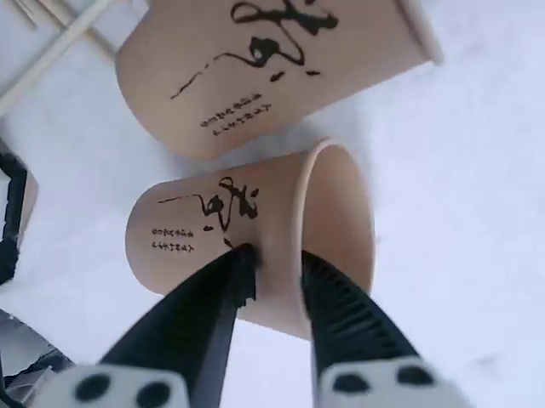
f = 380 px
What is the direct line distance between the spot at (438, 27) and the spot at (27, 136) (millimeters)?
217

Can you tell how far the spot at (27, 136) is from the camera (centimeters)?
21.7

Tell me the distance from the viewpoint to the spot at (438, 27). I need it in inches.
5.9

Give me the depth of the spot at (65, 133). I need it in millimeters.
210

